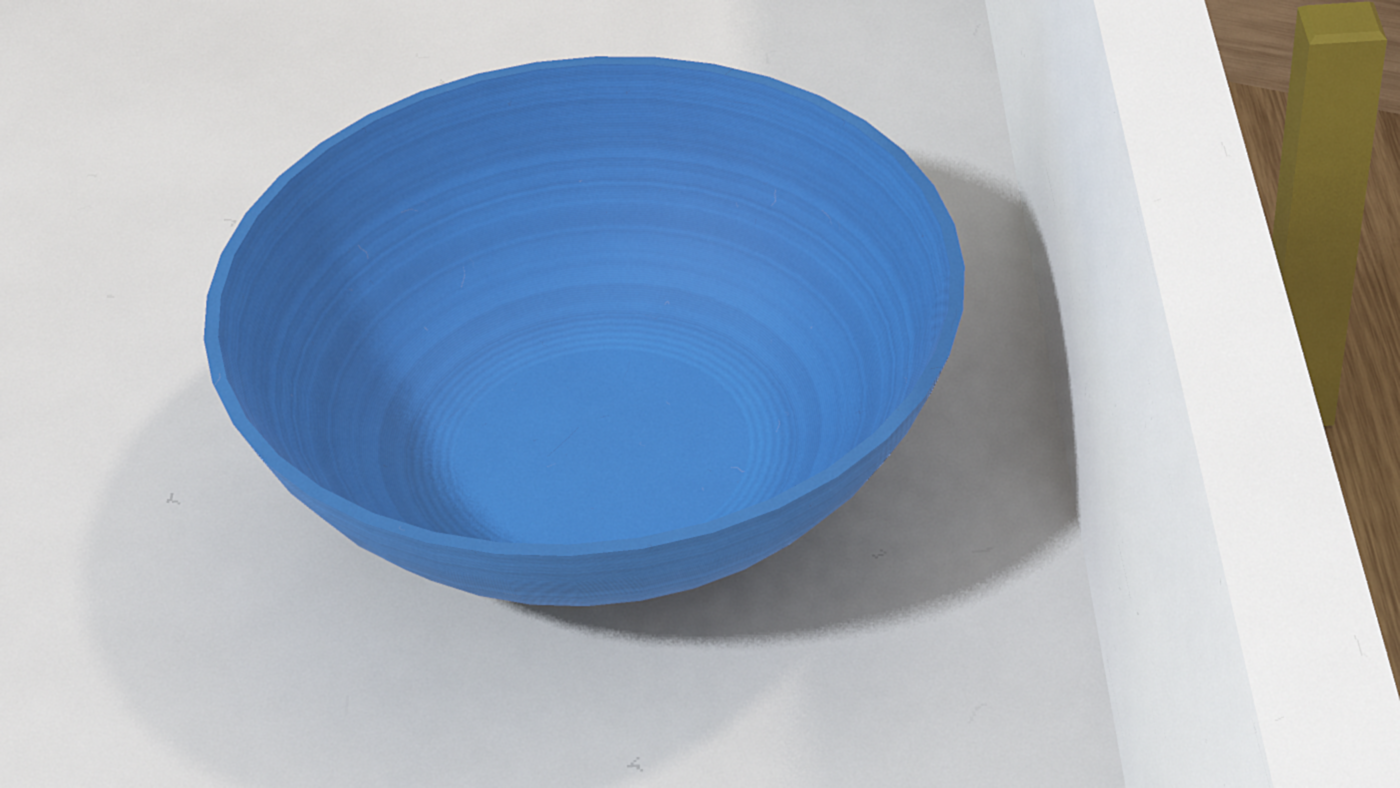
The bowl at (586, 324) lies at roughly 63.4 cm from the camera.
Measured from the camera, point (381, 697) is 56.2 cm away.
Straight-line distance, point (931, 281) to the bowl at (586, 324): 9.2 cm.
Looking through the camera, point (884, 611) is about 57.2 cm away.
A straight line from point (981, 223) to point (381, 697) would be 19.3 cm long.
Judging by eye, point (467, 339) is 62.9 cm from the camera.
Along the camera's viewing axis, point (981, 223) is 66.1 cm out.
Seen from the camera, point (389, 419) lies at a depth of 60.9 cm.
